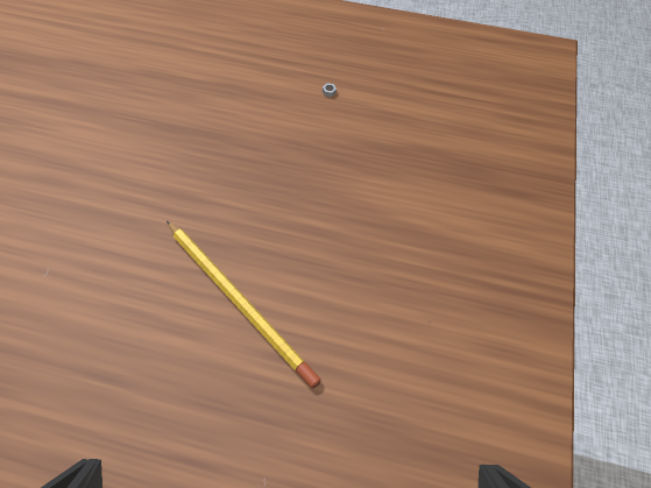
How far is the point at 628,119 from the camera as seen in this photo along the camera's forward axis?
1.468m

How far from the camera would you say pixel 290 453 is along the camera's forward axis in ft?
1.099

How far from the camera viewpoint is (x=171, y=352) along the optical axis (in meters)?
0.359

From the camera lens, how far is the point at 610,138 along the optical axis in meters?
1.434

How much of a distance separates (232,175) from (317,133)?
73mm

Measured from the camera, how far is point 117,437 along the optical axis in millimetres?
331

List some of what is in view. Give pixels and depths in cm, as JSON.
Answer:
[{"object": "pencil", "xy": [247, 308], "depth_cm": 37.0}, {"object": "nut", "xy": [328, 87], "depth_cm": 47.9}]

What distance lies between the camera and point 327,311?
15.00 inches

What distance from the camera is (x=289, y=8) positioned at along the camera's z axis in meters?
0.529

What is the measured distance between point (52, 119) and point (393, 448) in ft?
1.103

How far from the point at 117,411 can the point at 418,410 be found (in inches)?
6.72

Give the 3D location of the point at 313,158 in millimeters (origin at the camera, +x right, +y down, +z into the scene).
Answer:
(-9, -62, 443)

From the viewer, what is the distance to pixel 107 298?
374 millimetres

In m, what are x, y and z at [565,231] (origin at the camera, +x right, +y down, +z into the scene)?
(0.160, -0.009, 0.425)

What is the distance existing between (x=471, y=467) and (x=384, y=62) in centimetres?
31.5
